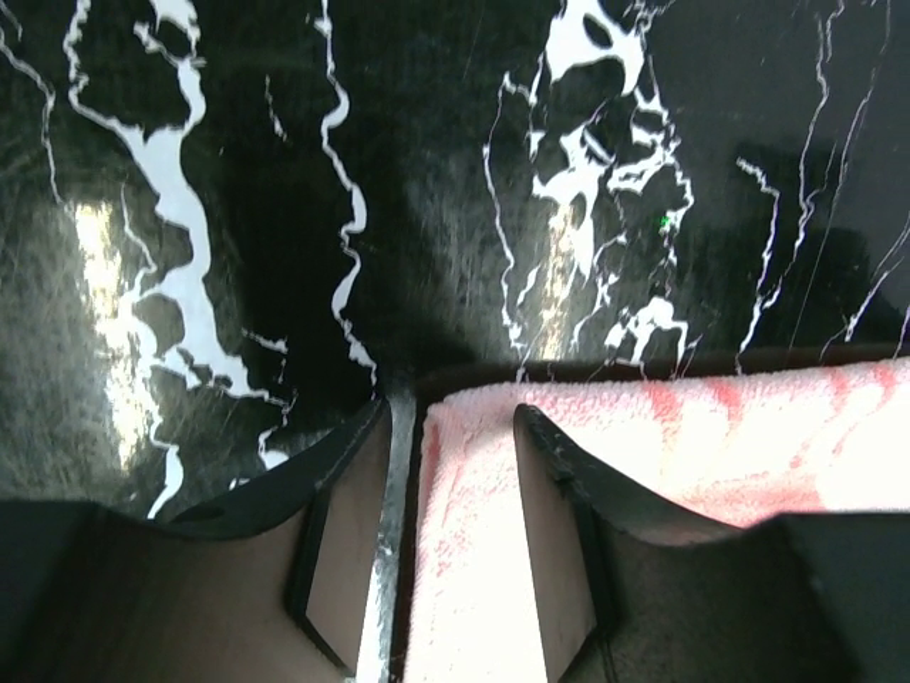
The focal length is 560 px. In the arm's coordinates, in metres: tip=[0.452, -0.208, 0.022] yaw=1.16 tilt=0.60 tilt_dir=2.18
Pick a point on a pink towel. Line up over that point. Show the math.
Pink towel: at (741, 448)
Where the gripper would land: (447, 414)
Gap right in the picture ≈ 0.102 m
Gap up in the picture ≈ -0.026 m
Picture right, in the arm's axes = (cos(yaw), sin(yaw)) = (cos(1.16), sin(1.16)) = (0.399, 0.917)
Picture up, in the arm's axes = (-sin(yaw), cos(yaw)) = (-0.917, 0.399)
Move = gap right × picture right + gap up × picture up = 0.102 × (0.399, 0.917) + (-0.026) × (-0.917, 0.399) = (0.065, 0.083) m
New position = tip + move = (0.452, -0.208) + (0.065, 0.083) = (0.517, -0.125) m
Distance to move = √(0.065² + 0.083²) = 0.105 m
Lined up before the move (within 0.02 m)? 0.105 ≥ 0.02, so no
